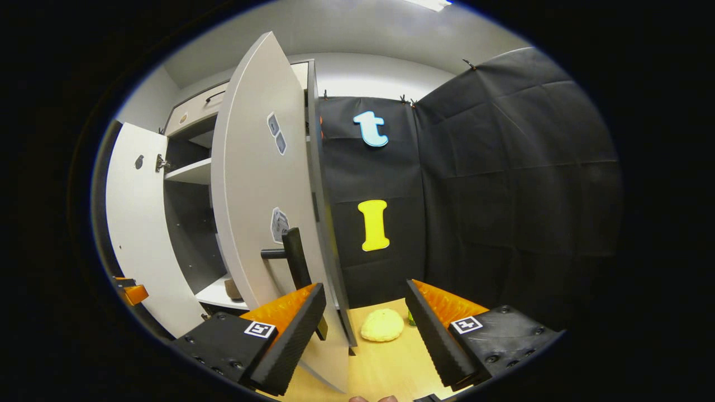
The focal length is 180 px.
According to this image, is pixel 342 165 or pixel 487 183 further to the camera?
pixel 342 165

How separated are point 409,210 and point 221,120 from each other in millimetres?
1033

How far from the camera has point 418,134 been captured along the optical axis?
104.3cm

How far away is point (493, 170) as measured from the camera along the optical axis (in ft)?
1.92

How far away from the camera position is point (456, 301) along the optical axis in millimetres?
88

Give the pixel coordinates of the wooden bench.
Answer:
[385,363]

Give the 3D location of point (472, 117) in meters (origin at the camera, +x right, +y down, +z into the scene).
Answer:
(0.530, -0.466, 0.619)

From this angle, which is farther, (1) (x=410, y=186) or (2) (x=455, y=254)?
(1) (x=410, y=186)

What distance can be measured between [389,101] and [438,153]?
1.879 ft

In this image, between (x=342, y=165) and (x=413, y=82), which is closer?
(x=342, y=165)

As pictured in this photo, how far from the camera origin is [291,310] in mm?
93

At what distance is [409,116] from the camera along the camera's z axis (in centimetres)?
107.1

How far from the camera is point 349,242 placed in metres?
0.97

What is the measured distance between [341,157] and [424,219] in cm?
65.6

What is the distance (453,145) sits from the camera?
2.566 ft

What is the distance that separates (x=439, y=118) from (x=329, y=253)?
976 mm

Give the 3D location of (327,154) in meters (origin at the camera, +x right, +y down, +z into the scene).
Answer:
(-0.174, -0.315, 0.940)

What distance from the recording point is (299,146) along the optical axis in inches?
11.74
